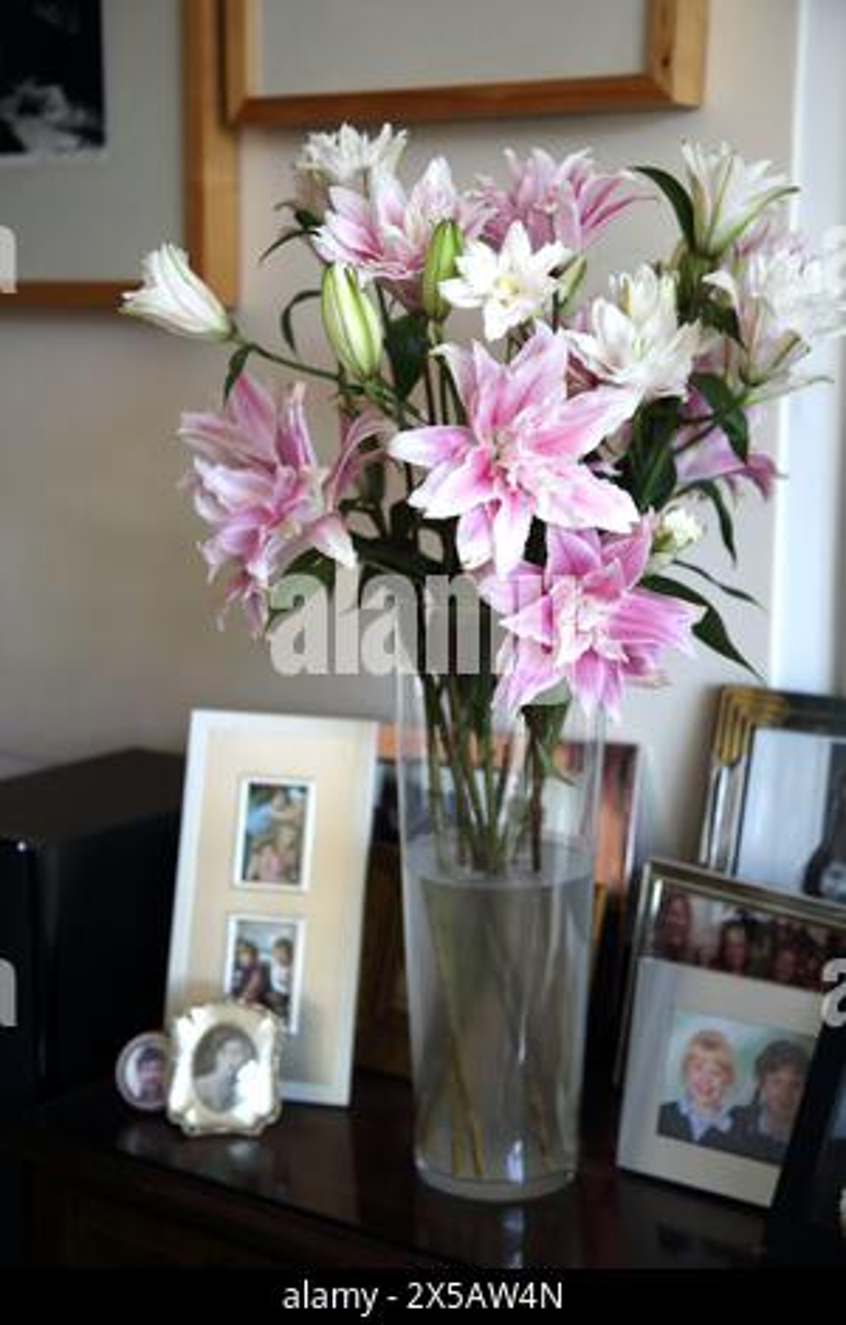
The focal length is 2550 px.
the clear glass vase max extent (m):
0.31
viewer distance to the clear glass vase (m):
1.47
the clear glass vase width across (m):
0.11
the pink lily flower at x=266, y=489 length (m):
0.14
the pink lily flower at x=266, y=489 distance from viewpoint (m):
1.40
